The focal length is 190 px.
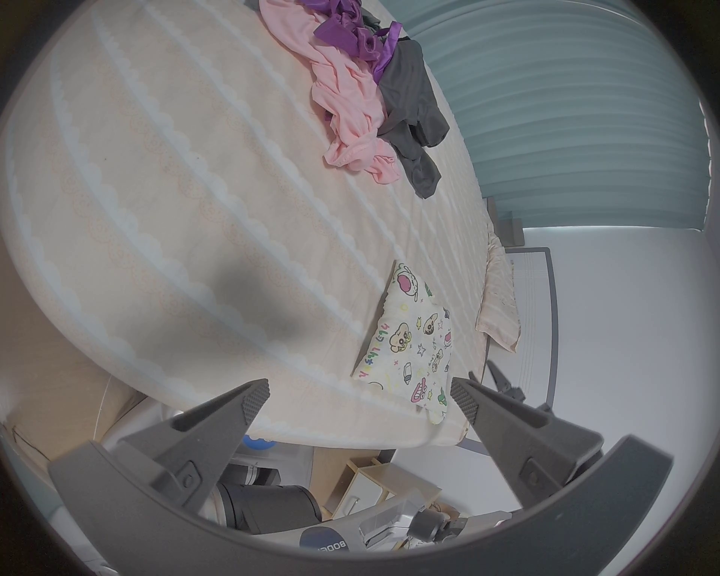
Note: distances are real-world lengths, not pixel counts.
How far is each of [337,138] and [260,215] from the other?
0.149 m

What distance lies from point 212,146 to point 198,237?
8.8 centimetres

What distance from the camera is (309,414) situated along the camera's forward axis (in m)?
0.205

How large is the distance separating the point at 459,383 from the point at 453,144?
38.77 inches

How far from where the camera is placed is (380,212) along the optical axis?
0.967ft

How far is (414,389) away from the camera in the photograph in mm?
293

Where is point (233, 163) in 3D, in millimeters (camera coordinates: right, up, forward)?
(-117, 117, 142)

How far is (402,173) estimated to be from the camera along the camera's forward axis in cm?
34.7

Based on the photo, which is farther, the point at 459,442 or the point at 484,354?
the point at 484,354

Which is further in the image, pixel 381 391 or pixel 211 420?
pixel 381 391

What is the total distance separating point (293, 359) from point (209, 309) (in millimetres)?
98

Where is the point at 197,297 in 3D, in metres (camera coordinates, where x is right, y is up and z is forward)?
(-0.130, -0.008, 0.129)

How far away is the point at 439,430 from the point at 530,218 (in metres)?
1.871

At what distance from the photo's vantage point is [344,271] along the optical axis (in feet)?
0.798

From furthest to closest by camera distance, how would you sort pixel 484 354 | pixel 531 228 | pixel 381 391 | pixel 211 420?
pixel 531 228
pixel 484 354
pixel 381 391
pixel 211 420

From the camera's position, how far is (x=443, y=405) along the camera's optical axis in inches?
14.29

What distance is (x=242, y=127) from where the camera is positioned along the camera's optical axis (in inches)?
5.55

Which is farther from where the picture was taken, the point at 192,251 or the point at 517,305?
the point at 517,305

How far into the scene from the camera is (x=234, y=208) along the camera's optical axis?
14.8 centimetres

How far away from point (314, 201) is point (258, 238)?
0.081 meters

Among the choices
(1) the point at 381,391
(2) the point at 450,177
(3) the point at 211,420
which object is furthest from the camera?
(2) the point at 450,177

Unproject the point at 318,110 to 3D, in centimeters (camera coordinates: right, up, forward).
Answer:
(-5.5, 24.2, 20.3)

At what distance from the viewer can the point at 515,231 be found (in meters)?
1.375
